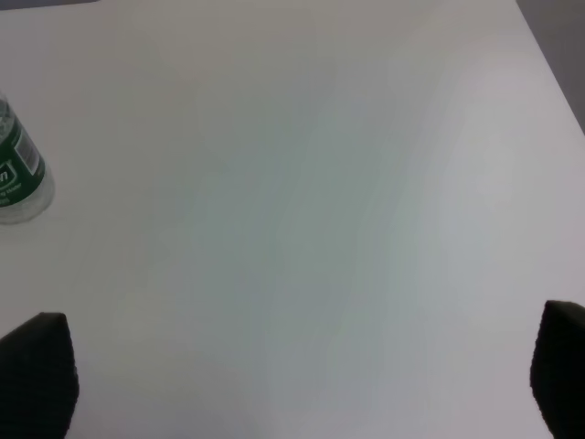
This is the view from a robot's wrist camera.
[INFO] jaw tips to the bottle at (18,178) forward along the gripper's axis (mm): 276
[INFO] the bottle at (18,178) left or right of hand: left
